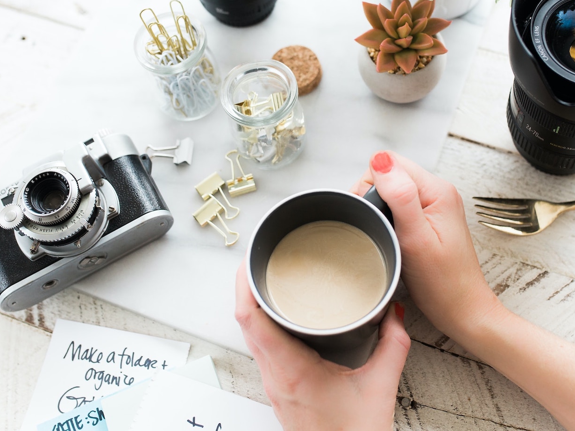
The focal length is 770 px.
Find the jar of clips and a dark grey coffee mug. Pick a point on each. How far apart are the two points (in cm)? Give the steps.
Jar of clips: at (178, 63), depth ≈ 53.7 cm
Dark grey coffee mug: at (334, 209), depth ≈ 42.8 cm
Gap in the image plane ≈ 14.0 cm
Depth gap = 53.7 - 42.8 = 10.9 cm
Distance = √(gap in the image plane² + depth gap²) = √(14.0² + 10.9²) = 17.7 cm
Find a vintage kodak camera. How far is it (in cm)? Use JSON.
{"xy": [66, 219], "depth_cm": 45.6}
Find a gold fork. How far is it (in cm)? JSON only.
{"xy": [548, 210], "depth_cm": 51.1}
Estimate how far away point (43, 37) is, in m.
0.595
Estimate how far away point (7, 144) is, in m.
0.564
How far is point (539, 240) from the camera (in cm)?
51.5
